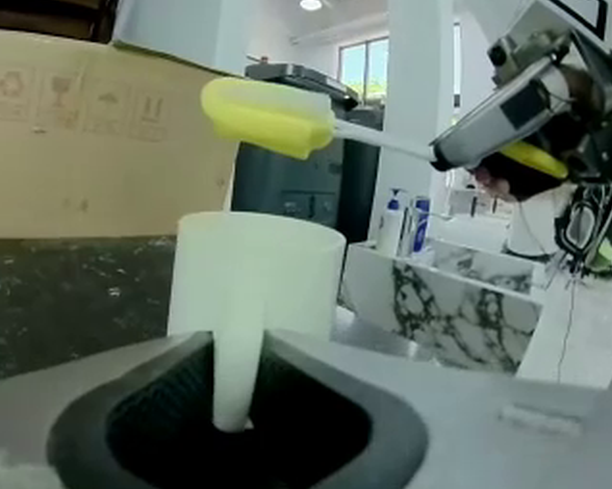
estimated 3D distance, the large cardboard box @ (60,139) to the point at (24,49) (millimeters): 121
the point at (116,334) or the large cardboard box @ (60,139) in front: point at (116,334)
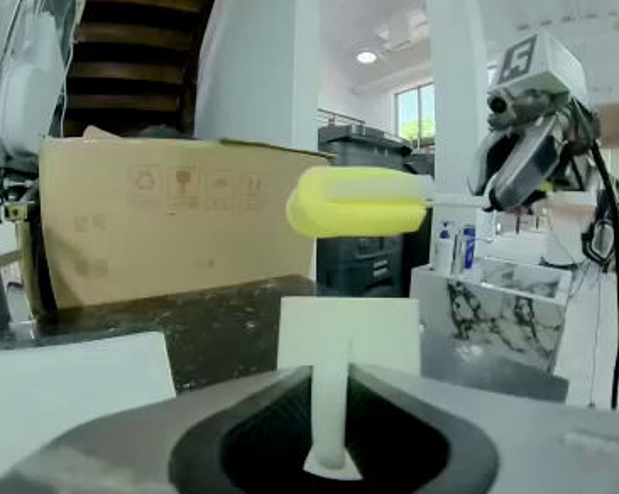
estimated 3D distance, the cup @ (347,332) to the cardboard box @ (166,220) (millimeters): 378
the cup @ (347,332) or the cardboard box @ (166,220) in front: cup
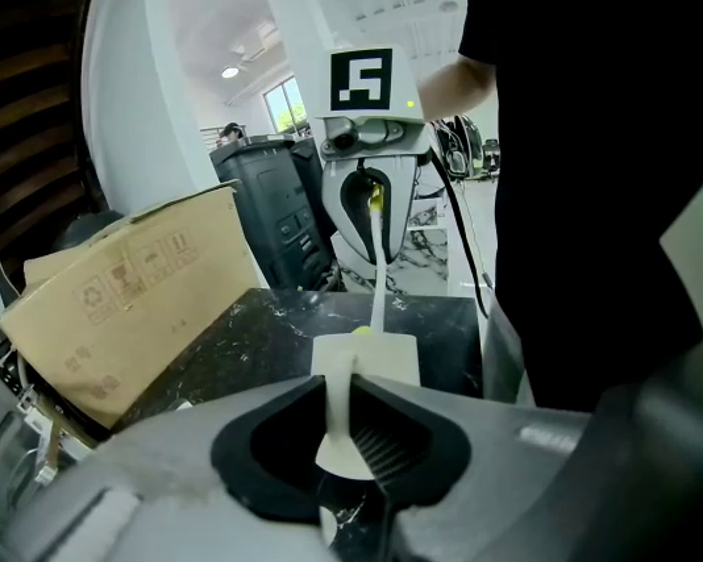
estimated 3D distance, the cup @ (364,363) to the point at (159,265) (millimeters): 383
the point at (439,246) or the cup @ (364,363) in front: cup @ (364,363)
